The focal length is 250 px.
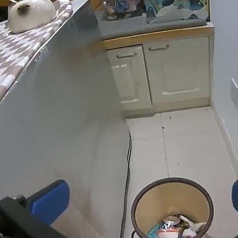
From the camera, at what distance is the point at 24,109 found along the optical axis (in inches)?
18.29

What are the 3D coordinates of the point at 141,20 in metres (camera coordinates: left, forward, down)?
(-0.114, 1.317, -0.540)

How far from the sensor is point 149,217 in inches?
33.47

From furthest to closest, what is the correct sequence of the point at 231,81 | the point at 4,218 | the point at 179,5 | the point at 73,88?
the point at 179,5, the point at 231,81, the point at 73,88, the point at 4,218

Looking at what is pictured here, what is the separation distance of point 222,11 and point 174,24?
300 millimetres

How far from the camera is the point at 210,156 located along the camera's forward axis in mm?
1184

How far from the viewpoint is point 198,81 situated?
1388mm

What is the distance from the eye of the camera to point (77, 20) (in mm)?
846

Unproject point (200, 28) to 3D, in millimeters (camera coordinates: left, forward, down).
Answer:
(-399, 1177, -461)

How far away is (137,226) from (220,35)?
896 mm

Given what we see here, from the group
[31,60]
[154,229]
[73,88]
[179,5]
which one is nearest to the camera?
[31,60]

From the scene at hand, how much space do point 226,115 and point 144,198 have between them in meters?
0.65

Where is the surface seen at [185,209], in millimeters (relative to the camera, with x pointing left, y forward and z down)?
(-238, 866, 334)

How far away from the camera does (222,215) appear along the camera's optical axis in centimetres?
91.6

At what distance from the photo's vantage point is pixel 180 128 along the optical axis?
1397mm

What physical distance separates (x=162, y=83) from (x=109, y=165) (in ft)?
2.11

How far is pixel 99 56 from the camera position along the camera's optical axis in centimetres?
107.1

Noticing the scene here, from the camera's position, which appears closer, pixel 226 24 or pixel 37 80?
pixel 37 80

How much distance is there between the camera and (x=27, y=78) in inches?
19.17

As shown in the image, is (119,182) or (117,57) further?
(117,57)

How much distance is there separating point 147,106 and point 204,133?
1.245 feet

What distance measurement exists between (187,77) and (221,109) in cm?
27.3

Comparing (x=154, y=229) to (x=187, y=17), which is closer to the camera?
(x=154, y=229)
